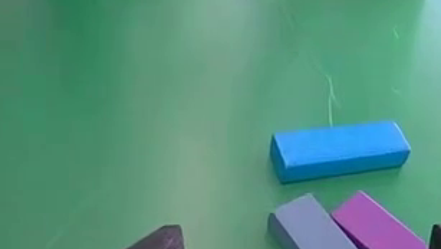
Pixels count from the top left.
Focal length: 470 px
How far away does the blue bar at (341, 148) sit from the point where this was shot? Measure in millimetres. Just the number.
256
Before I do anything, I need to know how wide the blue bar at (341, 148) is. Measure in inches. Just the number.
1.1
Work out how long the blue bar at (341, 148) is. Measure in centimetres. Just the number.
7.7
